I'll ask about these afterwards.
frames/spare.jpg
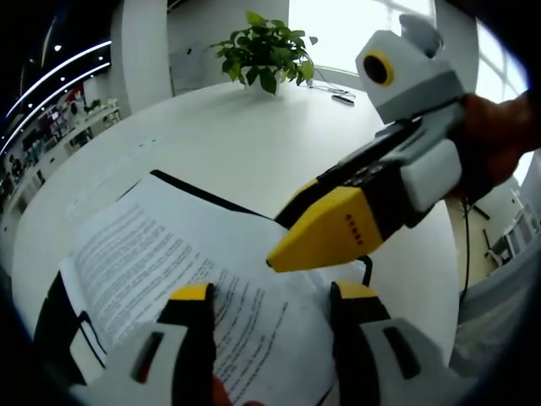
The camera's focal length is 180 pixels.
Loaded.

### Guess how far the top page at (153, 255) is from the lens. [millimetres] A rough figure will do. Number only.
132

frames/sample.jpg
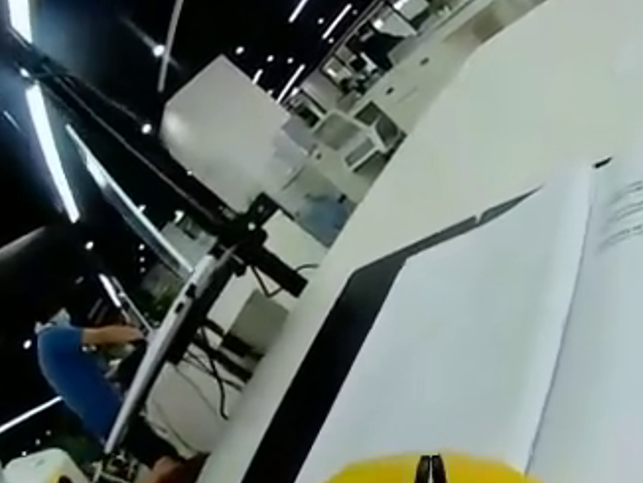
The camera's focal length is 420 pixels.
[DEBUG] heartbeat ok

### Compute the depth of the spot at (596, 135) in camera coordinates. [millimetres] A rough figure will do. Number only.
231

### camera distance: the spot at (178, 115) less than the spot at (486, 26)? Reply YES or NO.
NO

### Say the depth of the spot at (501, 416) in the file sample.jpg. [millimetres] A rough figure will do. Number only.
145

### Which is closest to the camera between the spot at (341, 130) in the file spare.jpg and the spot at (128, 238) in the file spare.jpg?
spot at (128, 238) in the file spare.jpg

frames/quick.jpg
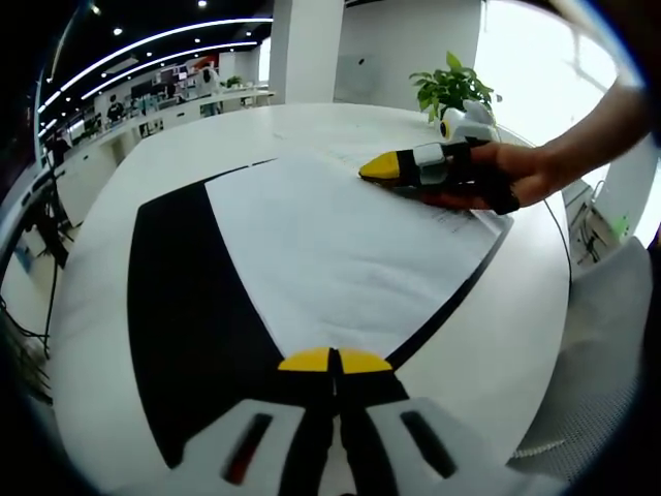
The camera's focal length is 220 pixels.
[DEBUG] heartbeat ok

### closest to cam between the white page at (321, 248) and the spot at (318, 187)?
white page at (321, 248)

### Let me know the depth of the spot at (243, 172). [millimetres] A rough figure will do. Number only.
283

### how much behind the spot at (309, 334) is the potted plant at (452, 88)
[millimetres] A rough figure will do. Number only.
463

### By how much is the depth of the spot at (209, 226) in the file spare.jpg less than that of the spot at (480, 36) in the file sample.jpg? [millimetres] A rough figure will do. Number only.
2290

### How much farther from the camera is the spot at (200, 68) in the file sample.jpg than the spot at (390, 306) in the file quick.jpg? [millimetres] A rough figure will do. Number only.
4730

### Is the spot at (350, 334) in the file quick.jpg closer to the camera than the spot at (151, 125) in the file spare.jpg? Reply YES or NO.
YES

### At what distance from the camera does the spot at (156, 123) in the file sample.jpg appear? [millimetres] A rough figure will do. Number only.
4804

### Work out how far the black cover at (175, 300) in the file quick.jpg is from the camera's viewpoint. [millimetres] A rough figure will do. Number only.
133

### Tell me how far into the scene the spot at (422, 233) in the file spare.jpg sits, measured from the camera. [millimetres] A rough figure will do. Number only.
167

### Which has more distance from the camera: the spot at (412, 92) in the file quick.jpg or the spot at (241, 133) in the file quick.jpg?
spot at (412, 92) in the file quick.jpg

